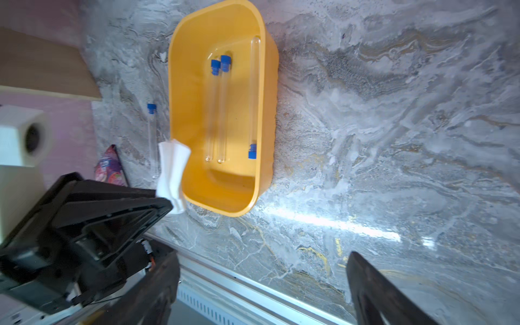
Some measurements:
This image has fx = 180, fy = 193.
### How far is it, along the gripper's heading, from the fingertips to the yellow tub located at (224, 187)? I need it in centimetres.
19.8

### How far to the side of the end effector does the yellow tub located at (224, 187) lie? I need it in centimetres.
left by 6.3

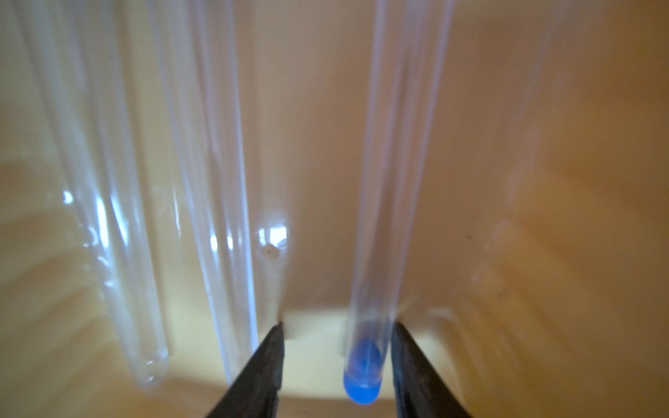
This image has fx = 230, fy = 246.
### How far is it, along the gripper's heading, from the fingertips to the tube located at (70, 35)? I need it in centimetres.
0.8

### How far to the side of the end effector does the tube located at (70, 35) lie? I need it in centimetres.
left by 6.8

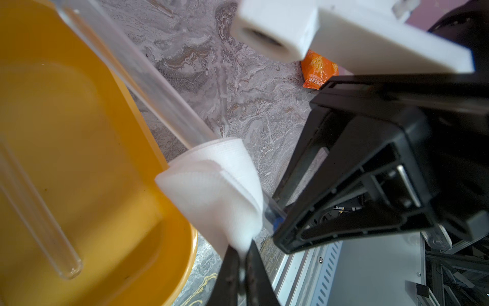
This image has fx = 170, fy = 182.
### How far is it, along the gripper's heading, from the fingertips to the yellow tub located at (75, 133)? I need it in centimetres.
9.5

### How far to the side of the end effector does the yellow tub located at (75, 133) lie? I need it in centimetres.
left by 16.4

